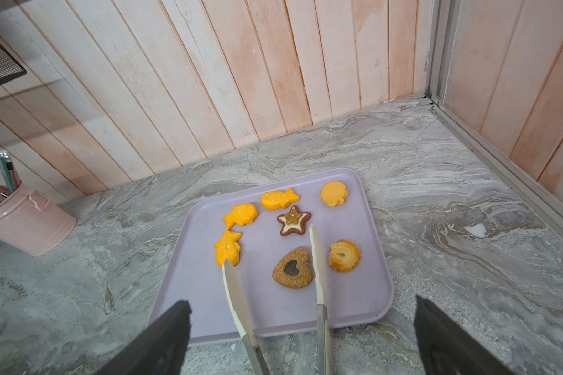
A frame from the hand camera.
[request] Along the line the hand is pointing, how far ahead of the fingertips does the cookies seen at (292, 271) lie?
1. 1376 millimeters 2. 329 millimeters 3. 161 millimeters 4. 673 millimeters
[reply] 3.
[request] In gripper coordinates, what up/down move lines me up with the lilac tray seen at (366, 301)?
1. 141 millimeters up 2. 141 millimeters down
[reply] 2.
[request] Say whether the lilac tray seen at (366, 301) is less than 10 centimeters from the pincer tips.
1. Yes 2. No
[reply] 2.
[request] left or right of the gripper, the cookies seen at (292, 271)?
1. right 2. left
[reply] 2.
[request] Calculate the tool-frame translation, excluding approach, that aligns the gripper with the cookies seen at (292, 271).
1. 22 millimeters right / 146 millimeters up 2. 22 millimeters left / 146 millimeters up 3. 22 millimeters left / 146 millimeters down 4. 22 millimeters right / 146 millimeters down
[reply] 3.
